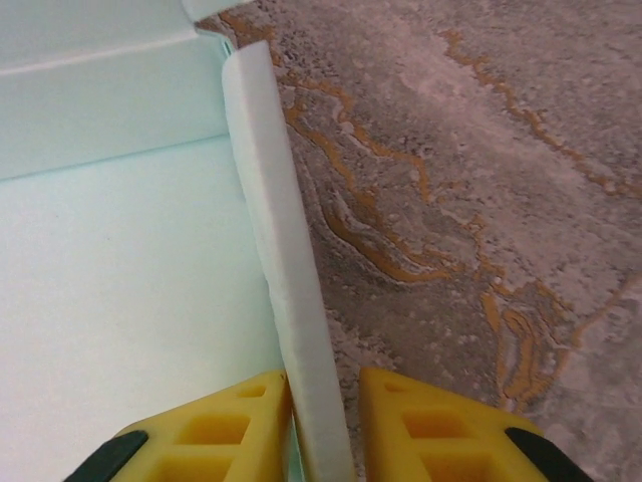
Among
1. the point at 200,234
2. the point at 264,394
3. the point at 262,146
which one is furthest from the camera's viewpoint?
the point at 200,234

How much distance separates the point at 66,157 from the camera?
0.316ft

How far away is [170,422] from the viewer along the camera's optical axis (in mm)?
68

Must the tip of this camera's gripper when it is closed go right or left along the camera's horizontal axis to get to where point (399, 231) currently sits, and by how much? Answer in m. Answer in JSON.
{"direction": "right", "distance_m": 0.018}

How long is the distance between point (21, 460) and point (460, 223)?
0.13 meters

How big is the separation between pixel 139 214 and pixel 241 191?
0.087 ft

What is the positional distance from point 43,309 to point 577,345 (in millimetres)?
135

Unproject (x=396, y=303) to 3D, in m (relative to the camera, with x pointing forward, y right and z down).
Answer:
(0.098, 0.019, 0.016)

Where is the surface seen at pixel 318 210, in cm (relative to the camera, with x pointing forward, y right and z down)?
(9.8, -0.1, -0.8)

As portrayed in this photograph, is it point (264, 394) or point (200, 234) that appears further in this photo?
point (200, 234)

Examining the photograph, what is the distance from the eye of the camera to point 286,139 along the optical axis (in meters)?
0.06

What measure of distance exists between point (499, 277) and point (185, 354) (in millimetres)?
81

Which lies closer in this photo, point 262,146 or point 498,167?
point 262,146

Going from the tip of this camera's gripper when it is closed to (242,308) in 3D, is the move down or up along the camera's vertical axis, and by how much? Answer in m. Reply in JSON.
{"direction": "up", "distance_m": 0.018}

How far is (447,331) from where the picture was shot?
0.10 metres

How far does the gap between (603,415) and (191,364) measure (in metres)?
0.10

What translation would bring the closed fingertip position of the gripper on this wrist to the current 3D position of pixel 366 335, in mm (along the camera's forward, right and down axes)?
(5, 10, -12)

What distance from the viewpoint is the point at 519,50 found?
0.313ft

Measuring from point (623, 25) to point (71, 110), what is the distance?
0.428 ft

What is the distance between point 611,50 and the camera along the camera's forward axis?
94 millimetres

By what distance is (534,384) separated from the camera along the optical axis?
9.6cm

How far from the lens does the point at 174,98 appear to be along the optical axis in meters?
0.09

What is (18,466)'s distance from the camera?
3.96 inches

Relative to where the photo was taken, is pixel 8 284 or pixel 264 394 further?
pixel 8 284

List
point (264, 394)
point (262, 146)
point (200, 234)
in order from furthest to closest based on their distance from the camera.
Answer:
point (200, 234), point (264, 394), point (262, 146)

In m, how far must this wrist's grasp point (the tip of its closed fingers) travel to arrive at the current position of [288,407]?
0.01

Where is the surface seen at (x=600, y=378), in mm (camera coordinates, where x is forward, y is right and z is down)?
(96, 69, 34)
